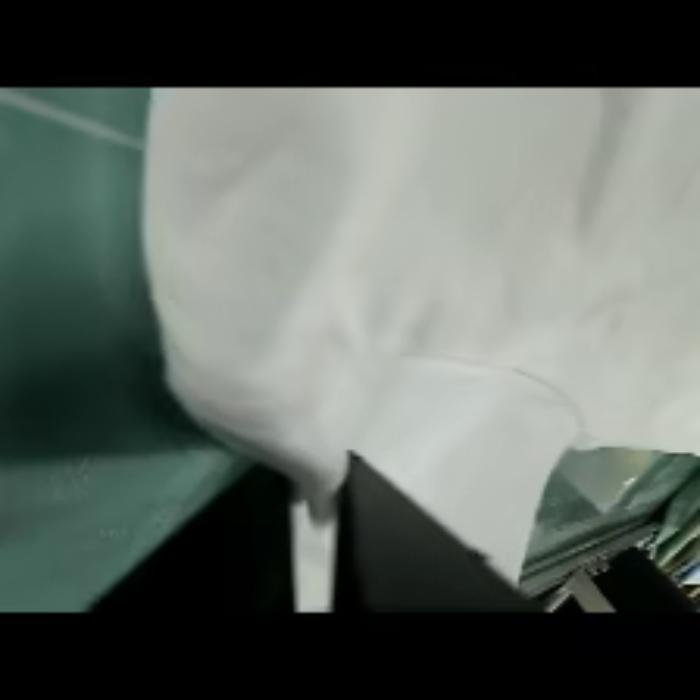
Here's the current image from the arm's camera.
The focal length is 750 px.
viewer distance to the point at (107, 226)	10.8 cm
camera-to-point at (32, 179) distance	9.7 cm
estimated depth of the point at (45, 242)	10.4 cm
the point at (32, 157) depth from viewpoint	9.5 cm
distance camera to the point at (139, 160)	10.4 cm
